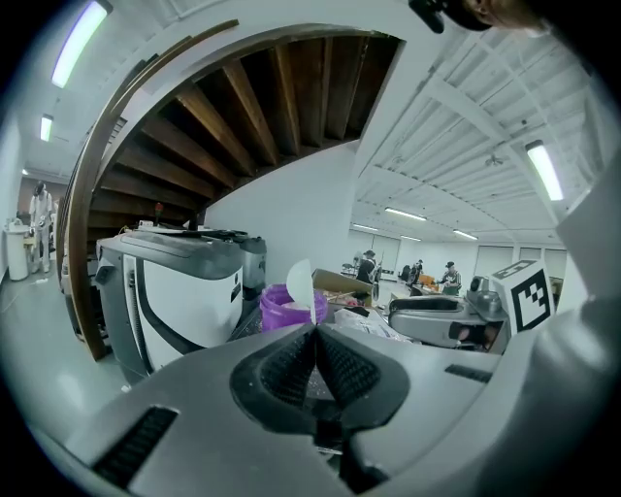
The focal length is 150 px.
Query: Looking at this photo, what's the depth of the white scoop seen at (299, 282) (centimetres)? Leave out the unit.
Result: 13.8
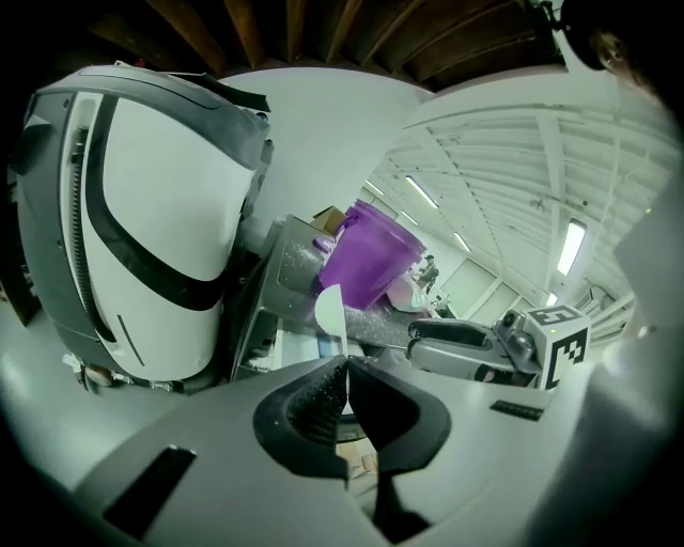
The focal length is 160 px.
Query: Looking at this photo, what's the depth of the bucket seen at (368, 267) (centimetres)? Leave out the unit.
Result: 25.5
